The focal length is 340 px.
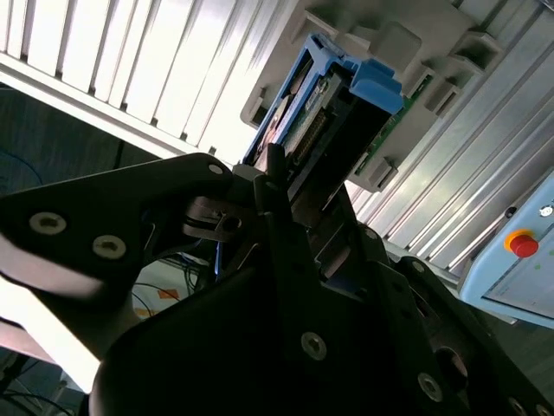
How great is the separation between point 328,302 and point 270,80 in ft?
1.133

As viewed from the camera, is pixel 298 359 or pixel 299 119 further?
pixel 299 119

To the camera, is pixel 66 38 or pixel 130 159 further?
pixel 130 159

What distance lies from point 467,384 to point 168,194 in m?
0.097

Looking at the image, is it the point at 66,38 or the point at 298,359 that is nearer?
the point at 298,359

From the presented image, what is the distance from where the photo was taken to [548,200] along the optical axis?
1.368 ft

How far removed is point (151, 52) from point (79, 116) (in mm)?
127

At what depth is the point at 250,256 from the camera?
0.323 ft

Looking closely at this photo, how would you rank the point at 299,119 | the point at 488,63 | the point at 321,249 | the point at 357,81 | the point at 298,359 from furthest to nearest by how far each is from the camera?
the point at 488,63
the point at 299,119
the point at 321,249
the point at 357,81
the point at 298,359

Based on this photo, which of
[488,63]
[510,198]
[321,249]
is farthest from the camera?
[510,198]

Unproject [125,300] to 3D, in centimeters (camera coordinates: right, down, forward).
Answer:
(-3.2, 2.0, 7.3)

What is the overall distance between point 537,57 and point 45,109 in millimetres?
1454

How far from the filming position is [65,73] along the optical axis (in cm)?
39.9

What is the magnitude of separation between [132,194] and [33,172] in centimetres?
162.2

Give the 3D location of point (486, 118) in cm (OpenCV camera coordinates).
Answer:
(25.4, -10.6, 40.8)

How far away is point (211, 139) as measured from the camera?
0.435 meters

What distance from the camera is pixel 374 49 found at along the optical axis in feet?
0.812

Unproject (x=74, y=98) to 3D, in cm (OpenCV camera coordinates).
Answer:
(-24.5, -13.1, 41.3)

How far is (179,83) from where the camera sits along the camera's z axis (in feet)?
1.318

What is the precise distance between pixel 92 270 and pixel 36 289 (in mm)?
14

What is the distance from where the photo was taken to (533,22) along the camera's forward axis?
35.7cm

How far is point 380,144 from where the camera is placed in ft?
1.327

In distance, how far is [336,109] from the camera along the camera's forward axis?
127 millimetres
